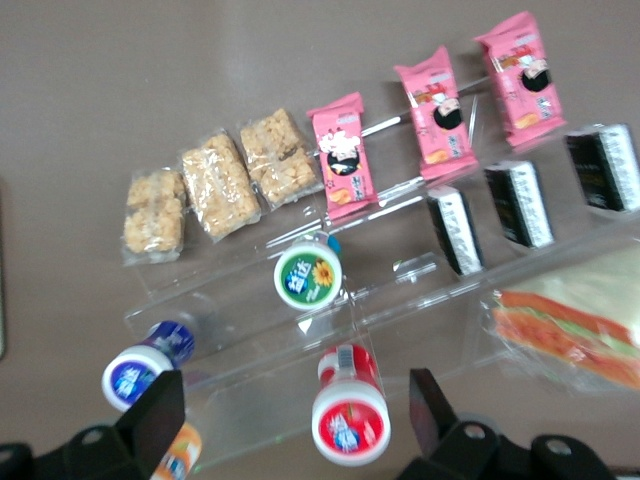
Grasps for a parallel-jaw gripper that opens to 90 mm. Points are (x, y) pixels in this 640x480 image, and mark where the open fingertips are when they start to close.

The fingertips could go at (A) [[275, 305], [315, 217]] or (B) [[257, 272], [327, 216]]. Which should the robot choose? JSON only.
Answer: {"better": "A", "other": "slips"}

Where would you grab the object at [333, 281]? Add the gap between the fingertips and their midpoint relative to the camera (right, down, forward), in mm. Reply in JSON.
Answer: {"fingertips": [[268, 257], [351, 279]], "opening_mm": 76, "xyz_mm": [-13, 25, 341]}

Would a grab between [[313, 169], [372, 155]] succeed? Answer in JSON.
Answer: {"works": true}

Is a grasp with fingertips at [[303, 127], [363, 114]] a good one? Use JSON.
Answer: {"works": false, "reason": "off_balance"}

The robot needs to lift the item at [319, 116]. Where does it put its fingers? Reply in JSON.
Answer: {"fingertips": [[312, 169], [373, 156]]}

